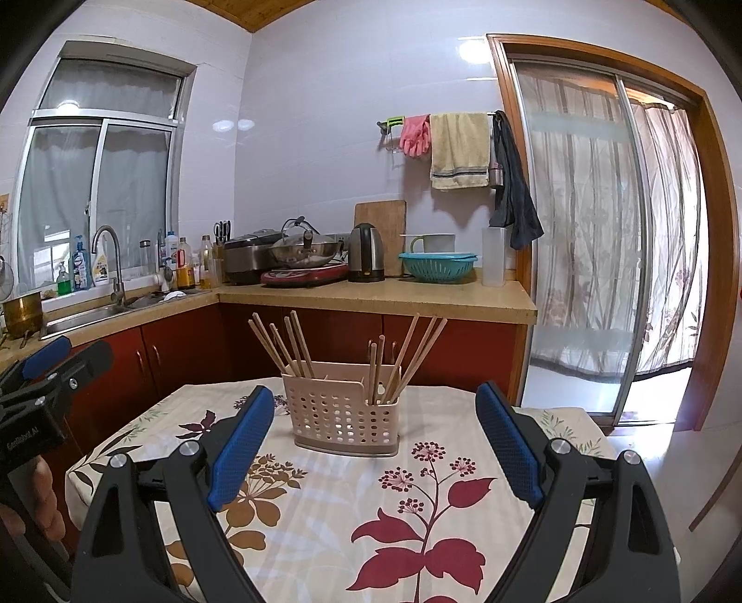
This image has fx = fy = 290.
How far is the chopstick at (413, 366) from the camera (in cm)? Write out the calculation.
Actual span ≈ 14.7 cm
Opposite edges: (392, 399), (445, 318)
Span in pixels = √((445 - 392)² + (399 - 318)²) = 97 px
Depth = focal length × actual span / span in pixels = 290 × 14.7 / 97 = 43.9 cm
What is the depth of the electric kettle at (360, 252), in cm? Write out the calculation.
Actual span ≈ 13.6 cm
Opposite edges: (348, 252), (383, 252)
Span in pixels = 383 - 348 = 35 px
Depth = focal length × actual span / span in pixels = 290 × 13.6 / 35 = 112.7 cm
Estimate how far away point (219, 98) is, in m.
1.30
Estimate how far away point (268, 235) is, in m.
1.23
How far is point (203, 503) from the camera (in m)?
0.05
